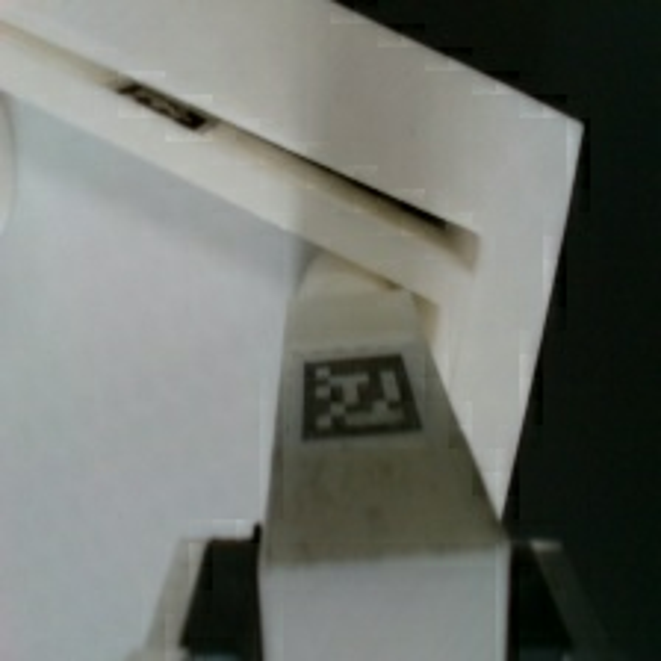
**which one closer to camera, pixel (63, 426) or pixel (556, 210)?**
Pixel (556, 210).

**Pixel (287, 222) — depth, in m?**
0.113 m.

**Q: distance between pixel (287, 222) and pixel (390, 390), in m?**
0.043 m.

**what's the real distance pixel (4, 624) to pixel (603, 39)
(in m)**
0.216 m.

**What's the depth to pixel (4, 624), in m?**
0.157 m.

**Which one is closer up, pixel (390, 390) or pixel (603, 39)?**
Pixel (390, 390).

